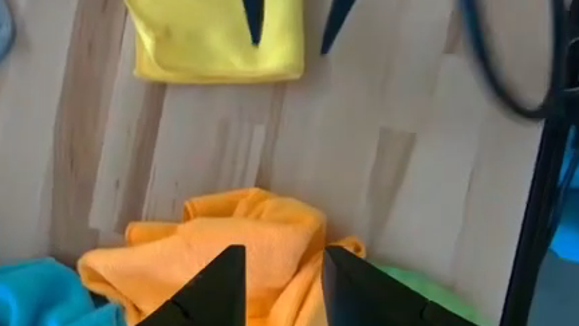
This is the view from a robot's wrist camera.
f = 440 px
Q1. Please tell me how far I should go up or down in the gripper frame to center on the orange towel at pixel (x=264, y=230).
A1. down by 0.072 m

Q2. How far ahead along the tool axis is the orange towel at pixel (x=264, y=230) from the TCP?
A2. around 0.177 m

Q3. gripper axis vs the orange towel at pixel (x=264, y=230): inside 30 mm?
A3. no

